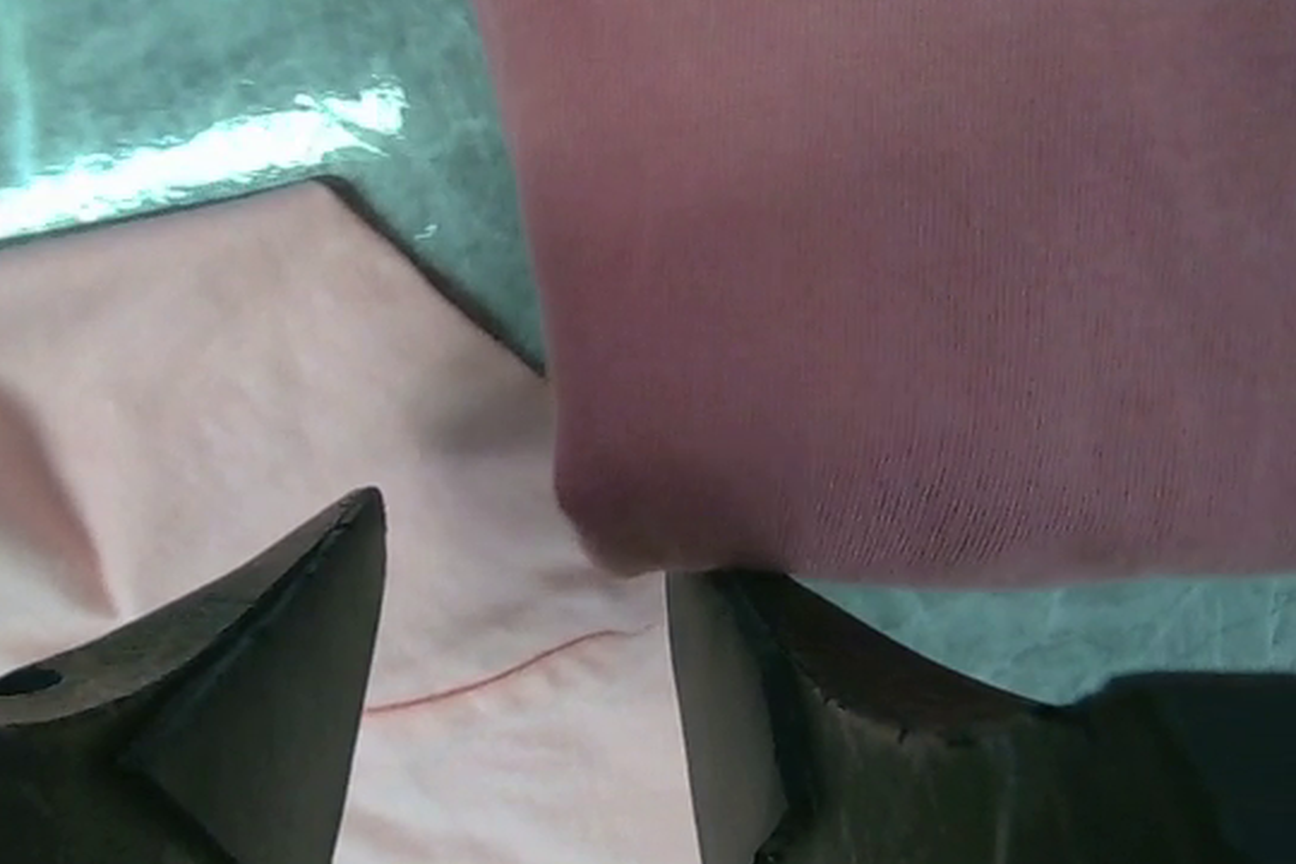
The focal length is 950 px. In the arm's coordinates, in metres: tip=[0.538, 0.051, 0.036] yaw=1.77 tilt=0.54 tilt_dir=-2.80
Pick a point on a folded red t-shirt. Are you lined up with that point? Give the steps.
Folded red t-shirt: pixel (896, 186)
Spot straight below the gripper: (532, 470)
Error right in the picture ≈ 0.047 m
Error up in the picture ≈ 0.055 m
Picture right, in the arm's axes = (cos(yaw), sin(yaw)) = (cos(1.77), sin(1.77)) = (-0.198, 0.980)
Picture up, in the arm's axes = (-sin(yaw), cos(yaw)) = (-0.980, -0.198)
Move = error right × picture right + error up × picture up = 0.047 × (-0.198, 0.980) + 0.055 × (-0.980, -0.198) = (-0.063, 0.035) m
New position = tip + move = (0.538, 0.051) + (-0.063, 0.035) = (0.475, 0.086) m
Distance to move = √((-0.063)² + 0.035²) = 0.072 m
Lined up (within 0.02 m)? 0.072 ≥ 0.02, so no
